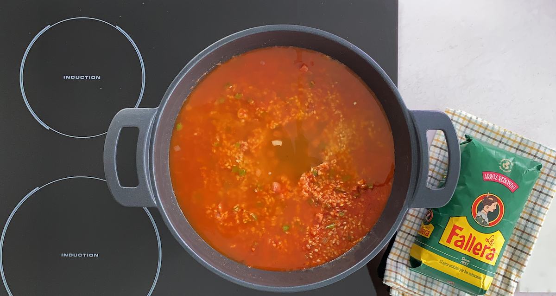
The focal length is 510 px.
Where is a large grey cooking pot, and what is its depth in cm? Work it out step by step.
Pixel: (240, 44)
Endpoints: (104, 156), (457, 158)
Size in pixels = sqrt((457 - 104)**2 + (158 - 156)**2) = 353 px
Real size ~ 41.0 cm
Depth = focal length * real size / size in pixels = 510 * 41.0 / 353 = 59.2 cm
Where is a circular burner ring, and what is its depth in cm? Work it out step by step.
Pixel: (41, 33)
Endpoints: (22, 94), (136, 47)
Size in pixels = sqrt((136 - 22)**2 + (94 - 47)**2) = 123 px
Real size ~ 15.3 cm
Depth = focal length * real size / size in pixels = 510 * 15.3 / 123 = 63.4 cm
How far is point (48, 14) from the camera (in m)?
0.635
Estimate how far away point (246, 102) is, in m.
0.623
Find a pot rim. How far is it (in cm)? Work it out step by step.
Pixel: (164, 207)
Endpoints: (211, 44), (346, 276)
Size in pixels = sqrt((346 - 211)**2 + (276 - 44)**2) = 268 px
Real size ~ 29.3 cm
Depth = focal length * real size / size in pixels = 510 * 29.3 / 268 = 55.8 cm
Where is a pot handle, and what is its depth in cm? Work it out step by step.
Pixel: (142, 157)
Endpoints: (129, 206), (130, 108)
Size in pixels = sqrt((130 - 129)**2 + (206 - 108)**2) = 98 px
Real size ~ 10.6 cm
Depth = focal length * real size / size in pixels = 510 * 10.6 / 98 = 55.2 cm
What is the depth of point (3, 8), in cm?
63.5
